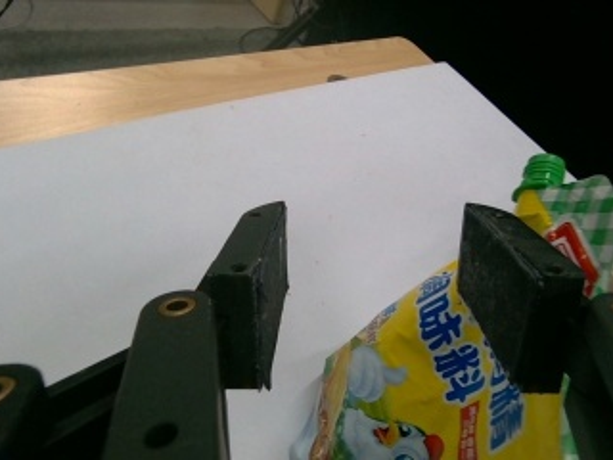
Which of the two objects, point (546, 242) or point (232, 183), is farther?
point (232, 183)

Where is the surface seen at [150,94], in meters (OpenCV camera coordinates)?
(-0.146, -0.128, 0.401)

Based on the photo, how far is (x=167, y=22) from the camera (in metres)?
1.644

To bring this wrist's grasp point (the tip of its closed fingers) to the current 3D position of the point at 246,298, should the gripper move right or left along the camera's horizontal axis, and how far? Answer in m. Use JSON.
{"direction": "left", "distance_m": 0.028}

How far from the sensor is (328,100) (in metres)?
0.473

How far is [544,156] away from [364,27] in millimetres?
1348

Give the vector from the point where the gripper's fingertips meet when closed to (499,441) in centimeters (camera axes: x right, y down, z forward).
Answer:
(5.3, 7.5, 3.5)

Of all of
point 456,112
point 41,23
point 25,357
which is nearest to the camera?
point 25,357

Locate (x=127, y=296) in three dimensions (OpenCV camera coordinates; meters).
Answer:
(-0.109, 0.040, 0.261)

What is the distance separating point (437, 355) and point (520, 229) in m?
0.106

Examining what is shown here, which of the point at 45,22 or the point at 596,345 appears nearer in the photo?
the point at 596,345

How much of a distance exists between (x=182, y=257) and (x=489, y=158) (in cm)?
41.7

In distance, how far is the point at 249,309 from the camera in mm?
77

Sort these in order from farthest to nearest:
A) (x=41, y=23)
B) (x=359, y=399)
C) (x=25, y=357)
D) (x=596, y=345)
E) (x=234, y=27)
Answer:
(x=234, y=27) > (x=41, y=23) > (x=25, y=357) > (x=359, y=399) > (x=596, y=345)

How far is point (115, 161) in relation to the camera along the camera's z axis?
31.9 centimetres

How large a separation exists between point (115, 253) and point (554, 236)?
249 mm

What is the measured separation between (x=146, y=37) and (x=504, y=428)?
5.647 ft

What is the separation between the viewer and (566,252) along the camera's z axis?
0.472 ft

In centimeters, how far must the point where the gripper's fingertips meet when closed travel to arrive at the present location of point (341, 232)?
24.8

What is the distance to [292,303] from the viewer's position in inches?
11.79

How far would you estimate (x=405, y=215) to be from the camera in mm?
403

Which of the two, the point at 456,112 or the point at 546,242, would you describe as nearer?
the point at 546,242

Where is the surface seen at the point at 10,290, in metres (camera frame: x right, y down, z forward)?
(-0.164, 0.034, 0.241)

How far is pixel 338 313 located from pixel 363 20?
131.1cm

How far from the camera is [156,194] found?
0.313 metres

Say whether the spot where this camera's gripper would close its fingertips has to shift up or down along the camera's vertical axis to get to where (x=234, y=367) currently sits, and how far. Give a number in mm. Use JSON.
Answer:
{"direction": "down", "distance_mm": 24}

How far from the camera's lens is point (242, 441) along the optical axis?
234mm
